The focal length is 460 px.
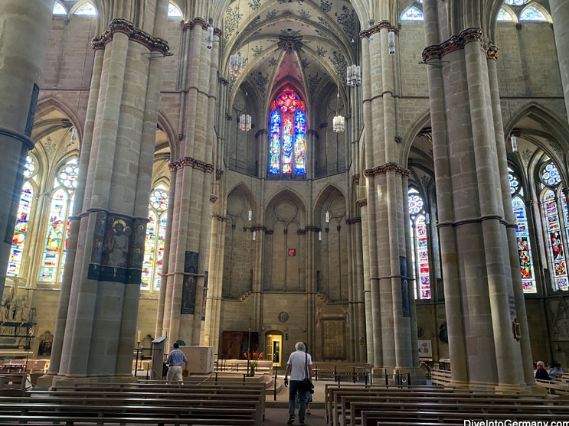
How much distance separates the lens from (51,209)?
3137 cm

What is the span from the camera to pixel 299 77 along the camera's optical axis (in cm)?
3884

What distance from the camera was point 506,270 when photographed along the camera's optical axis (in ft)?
38.1

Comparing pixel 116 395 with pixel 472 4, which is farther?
pixel 472 4

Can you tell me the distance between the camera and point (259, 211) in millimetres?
36921

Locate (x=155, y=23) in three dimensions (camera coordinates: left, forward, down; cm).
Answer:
(394, 1414, -582)

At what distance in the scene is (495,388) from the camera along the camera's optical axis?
10713 millimetres

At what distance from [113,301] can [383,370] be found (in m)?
13.7

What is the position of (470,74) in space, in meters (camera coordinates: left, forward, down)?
(-5.16, 12.87, -3.84)

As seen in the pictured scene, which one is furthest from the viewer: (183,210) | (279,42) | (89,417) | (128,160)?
(279,42)

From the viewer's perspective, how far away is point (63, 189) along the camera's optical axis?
105 feet

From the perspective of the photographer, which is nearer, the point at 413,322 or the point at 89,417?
the point at 89,417

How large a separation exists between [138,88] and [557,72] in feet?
68.3

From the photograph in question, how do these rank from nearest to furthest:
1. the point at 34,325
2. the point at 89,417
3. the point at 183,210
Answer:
the point at 89,417 < the point at 183,210 < the point at 34,325

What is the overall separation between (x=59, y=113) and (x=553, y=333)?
31.4m

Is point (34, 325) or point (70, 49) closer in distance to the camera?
point (70, 49)

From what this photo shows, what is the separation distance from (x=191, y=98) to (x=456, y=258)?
1552 centimetres

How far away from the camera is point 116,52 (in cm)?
1312

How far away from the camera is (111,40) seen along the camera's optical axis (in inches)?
532

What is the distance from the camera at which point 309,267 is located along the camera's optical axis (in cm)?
3564

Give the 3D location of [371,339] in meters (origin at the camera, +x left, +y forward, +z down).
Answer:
(-4.50, 24.13, 6.58)

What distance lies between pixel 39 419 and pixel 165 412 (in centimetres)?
142

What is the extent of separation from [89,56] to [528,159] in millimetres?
26895
